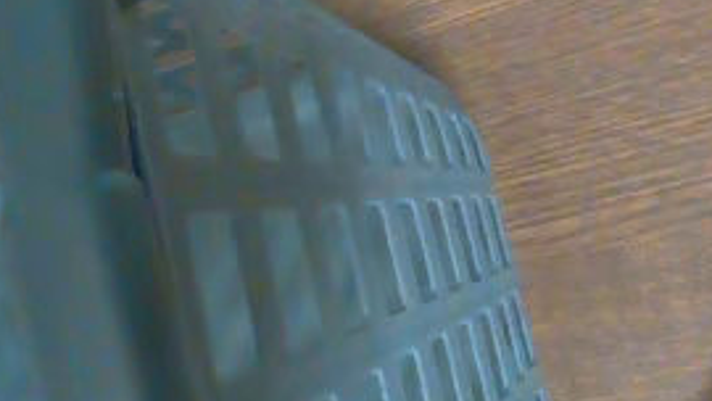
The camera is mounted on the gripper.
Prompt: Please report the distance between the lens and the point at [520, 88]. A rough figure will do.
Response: 35 centimetres

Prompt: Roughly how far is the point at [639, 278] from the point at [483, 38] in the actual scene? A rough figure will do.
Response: 12 centimetres

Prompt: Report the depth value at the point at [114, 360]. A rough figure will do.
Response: 8 centimetres

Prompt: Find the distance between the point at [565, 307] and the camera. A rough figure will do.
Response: 35 centimetres

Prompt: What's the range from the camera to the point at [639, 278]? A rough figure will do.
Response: 33 centimetres

